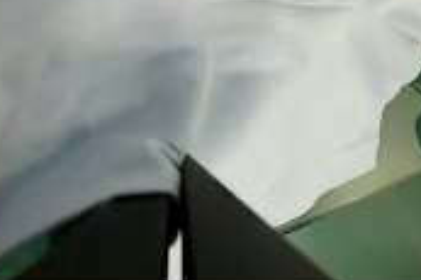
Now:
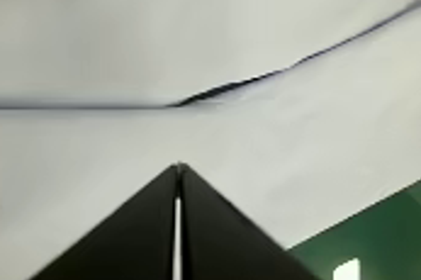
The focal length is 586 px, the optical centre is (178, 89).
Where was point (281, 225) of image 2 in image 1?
out of view
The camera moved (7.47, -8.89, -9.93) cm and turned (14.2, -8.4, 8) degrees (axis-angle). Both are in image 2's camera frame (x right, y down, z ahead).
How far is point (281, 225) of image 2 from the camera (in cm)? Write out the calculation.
Match in image 1: out of view, so can't triangulate
Estimated depth ≈ 37.6 cm
